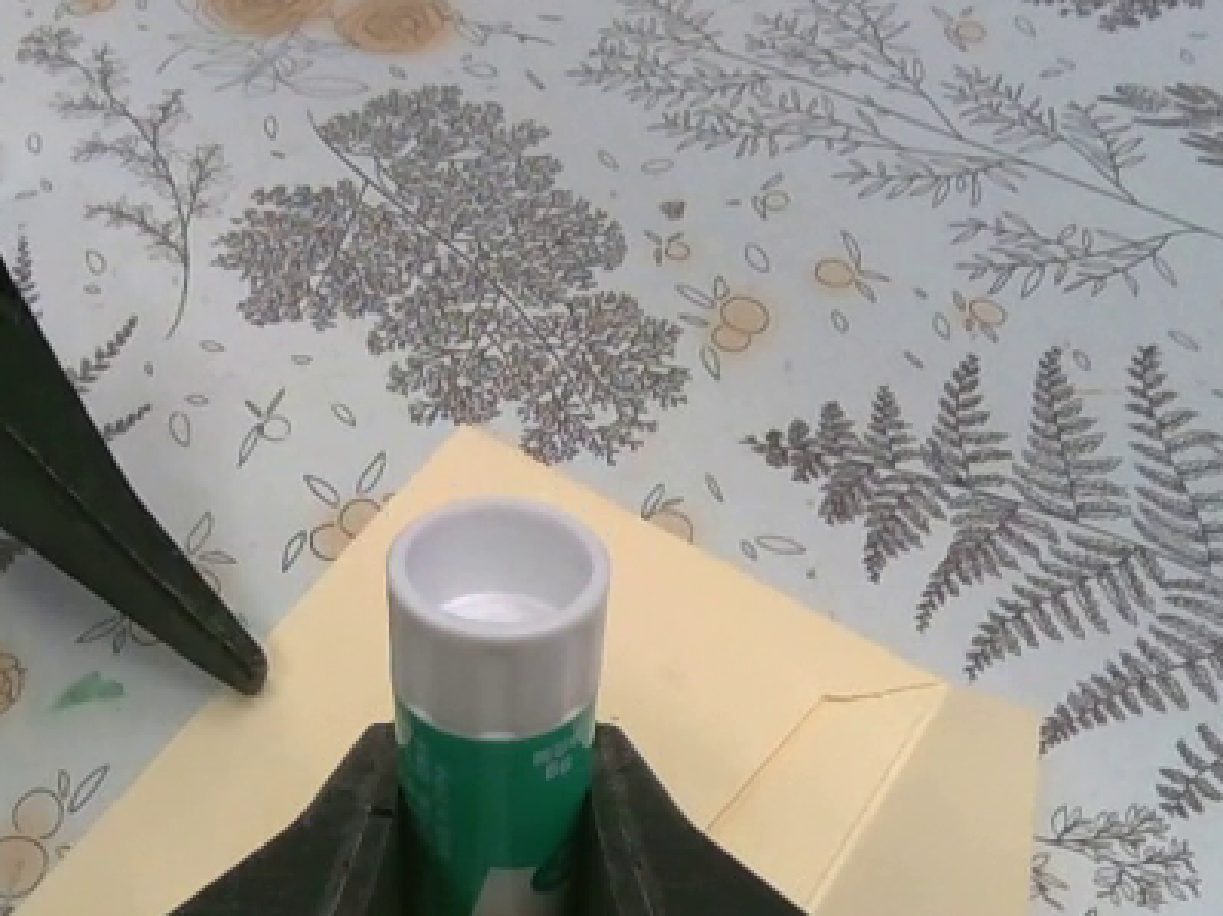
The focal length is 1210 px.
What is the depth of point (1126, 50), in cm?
30.3
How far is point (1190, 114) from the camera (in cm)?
28.9
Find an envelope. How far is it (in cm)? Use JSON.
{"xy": [865, 782], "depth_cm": 20.7}
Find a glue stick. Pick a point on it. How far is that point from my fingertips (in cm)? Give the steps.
Where the fingertips would meet: at (498, 754), depth ≈ 14.9 cm
Glue stick: at (498, 583), depth ≈ 10.9 cm
Forward = object depth − fingertip depth = 10.9 − 14.9 = -4.0 cm
Right of the fingertips ≈ 0.0 cm
Down from the fingertips ≈ -2.0 cm
Straight-line distance = √(forward² + right² + down²) = √((-4.0)² + 0.0² + (-2.0)²) = 4.5 cm
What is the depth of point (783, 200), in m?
0.282
